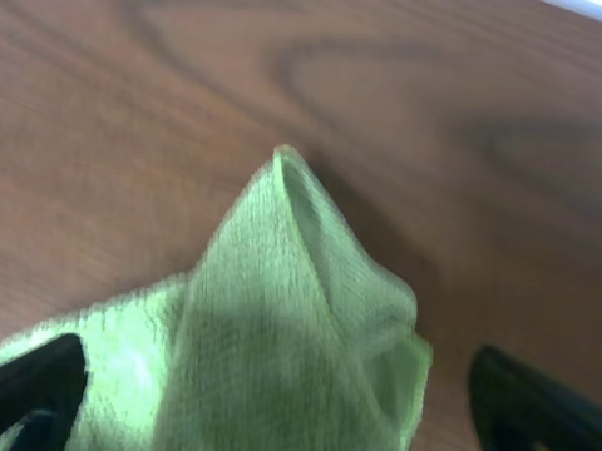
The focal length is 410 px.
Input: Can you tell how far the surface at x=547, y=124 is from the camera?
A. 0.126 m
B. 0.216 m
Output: B
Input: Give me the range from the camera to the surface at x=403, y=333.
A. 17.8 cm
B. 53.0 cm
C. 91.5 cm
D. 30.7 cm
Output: A
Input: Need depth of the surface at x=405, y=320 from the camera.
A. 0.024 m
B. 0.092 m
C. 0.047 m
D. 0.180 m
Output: D
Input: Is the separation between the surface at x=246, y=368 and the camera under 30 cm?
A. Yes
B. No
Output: A
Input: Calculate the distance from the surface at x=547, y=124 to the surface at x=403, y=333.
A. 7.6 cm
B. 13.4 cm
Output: B
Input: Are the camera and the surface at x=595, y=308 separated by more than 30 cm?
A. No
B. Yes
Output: A
